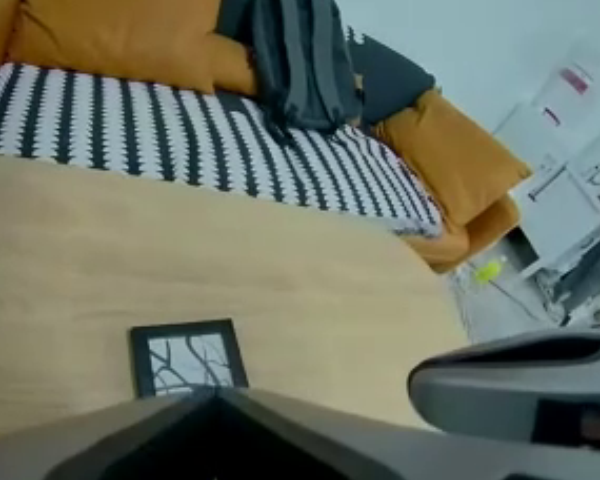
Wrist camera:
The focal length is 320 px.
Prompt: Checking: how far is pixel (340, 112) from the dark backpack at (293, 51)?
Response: 21.4 centimeters

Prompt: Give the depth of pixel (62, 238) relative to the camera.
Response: 28.3 centimeters

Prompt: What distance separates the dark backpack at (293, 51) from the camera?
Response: 80.5 centimeters

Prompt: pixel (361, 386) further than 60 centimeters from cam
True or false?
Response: False

